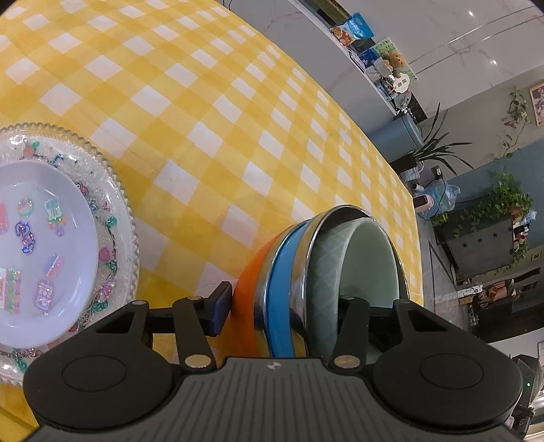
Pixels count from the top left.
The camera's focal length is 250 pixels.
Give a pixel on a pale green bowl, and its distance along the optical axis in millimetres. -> 367,258, 156 mm
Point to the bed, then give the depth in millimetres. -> Not in frame
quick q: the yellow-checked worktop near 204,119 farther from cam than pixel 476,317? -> No
